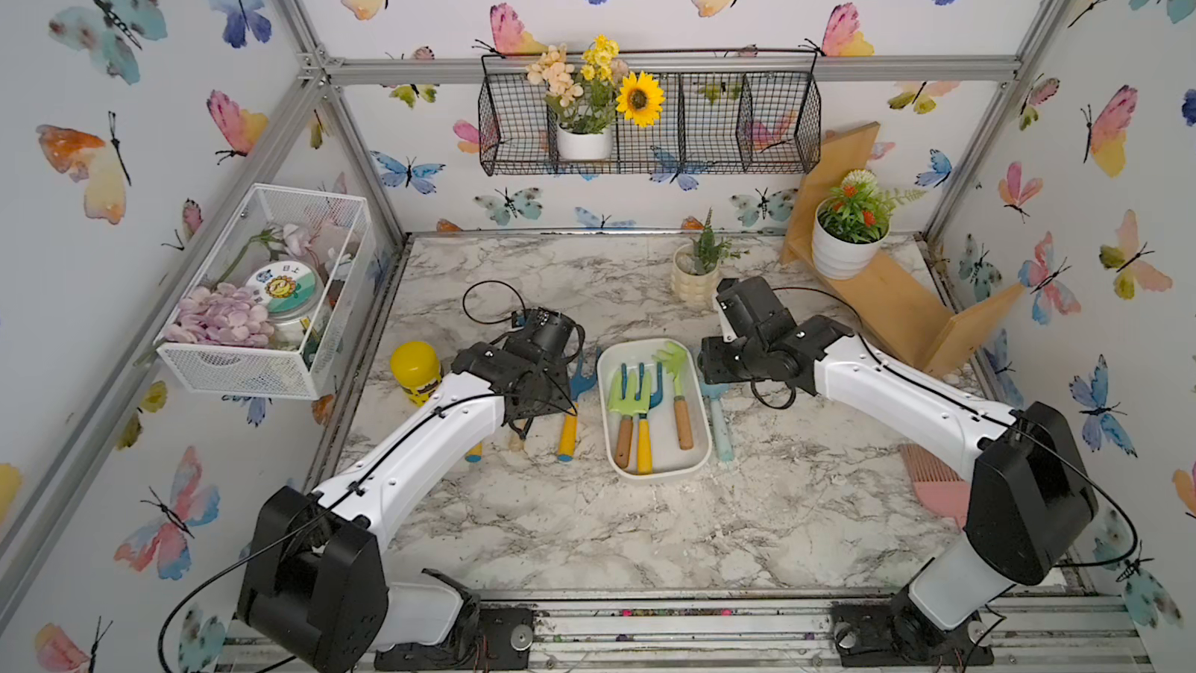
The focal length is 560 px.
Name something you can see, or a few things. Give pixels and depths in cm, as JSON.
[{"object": "small woven pot plant", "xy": [695, 266], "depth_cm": 104.4}, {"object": "wooden stand", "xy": [894, 301], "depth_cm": 103.7}, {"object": "white pot red green plant", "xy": [851, 222], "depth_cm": 94.5}]
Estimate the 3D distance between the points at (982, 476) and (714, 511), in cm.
48.4
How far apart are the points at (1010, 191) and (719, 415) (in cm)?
67.1
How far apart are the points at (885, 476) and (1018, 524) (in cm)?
48.1
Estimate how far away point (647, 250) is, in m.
1.210
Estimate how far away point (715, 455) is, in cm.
91.4
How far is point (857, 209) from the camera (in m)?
0.941
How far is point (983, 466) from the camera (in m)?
0.445
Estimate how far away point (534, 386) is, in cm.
61.9
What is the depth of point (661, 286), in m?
1.149
